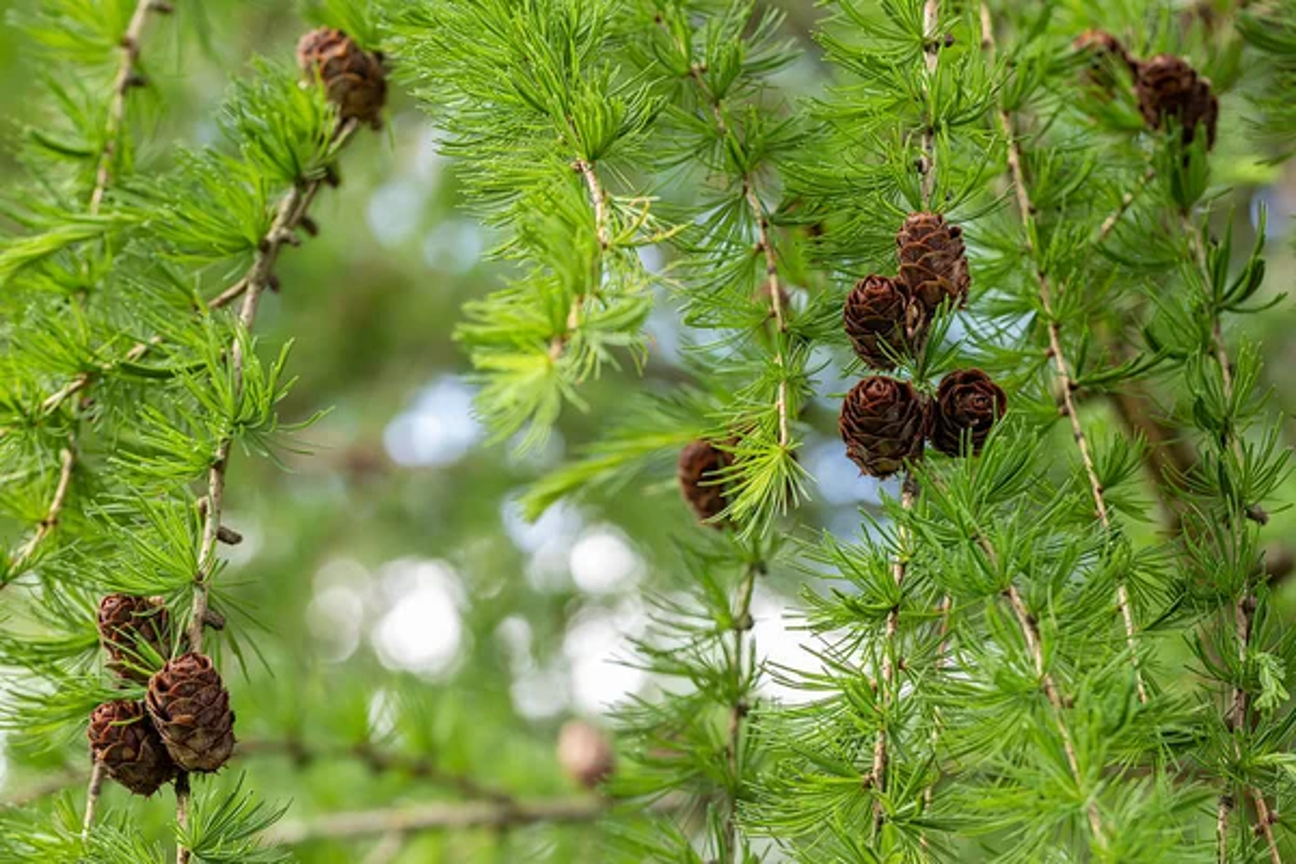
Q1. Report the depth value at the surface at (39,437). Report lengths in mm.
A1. About 556 millimeters.

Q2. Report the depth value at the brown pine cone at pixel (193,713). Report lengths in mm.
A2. About 491 millimeters.

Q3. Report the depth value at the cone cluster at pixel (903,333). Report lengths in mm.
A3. About 496 millimeters.

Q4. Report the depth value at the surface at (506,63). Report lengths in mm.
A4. About 514 millimeters.

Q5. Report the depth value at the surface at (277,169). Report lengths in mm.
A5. About 579 millimeters.

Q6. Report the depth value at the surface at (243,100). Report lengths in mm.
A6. About 595 millimeters.

